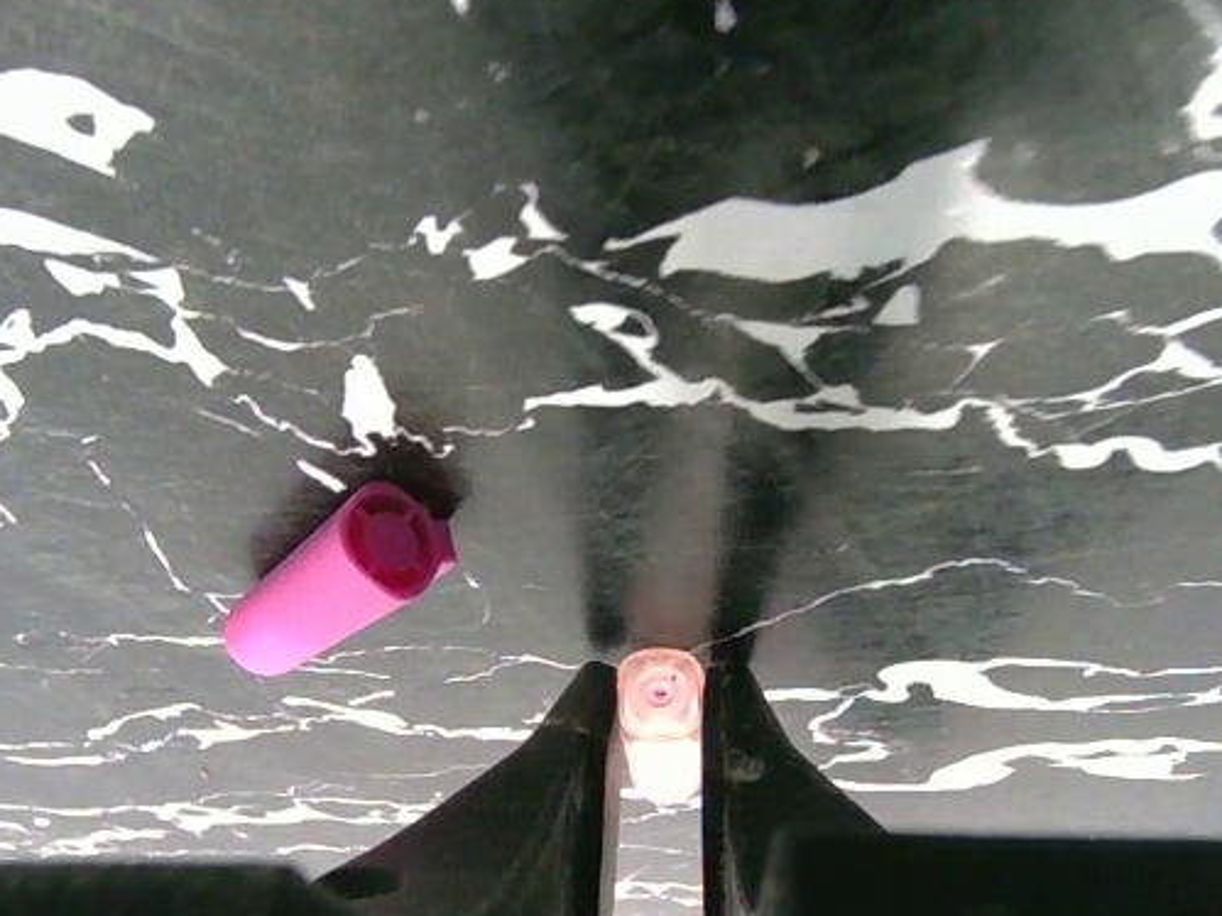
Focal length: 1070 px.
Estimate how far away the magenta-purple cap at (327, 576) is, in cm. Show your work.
True span: about 1.1 cm
Endpoints: (299, 543), (369, 625)
Span in pixels = sqrt((369 - 299)^2 + (625 - 543)^2) = 108 px
Depth = focal length * true span / span in pixels = 1070 * 1.1 / 108 = 10.9 cm
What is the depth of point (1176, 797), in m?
0.189
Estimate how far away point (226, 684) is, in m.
0.172
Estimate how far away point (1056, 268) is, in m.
0.073
